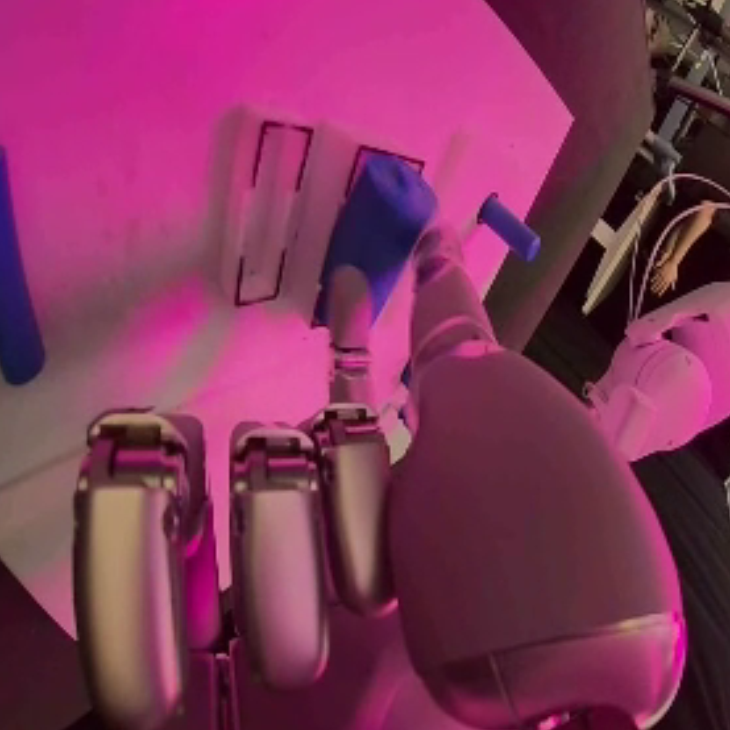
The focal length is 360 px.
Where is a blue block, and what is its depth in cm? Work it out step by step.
Position in the image: (375, 230)
Edges: (338, 223), (413, 249)
Size in pixels = sqrt((413 - 338)^2 + (249 - 223)^2) = 79 px
Physical size: about 2.9 cm
Depth = focal length * physical size / size in pixels = 360 * 2.9 / 79 = 13.2 cm
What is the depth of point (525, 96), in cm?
19.5
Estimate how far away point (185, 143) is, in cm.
8.5
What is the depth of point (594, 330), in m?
2.150
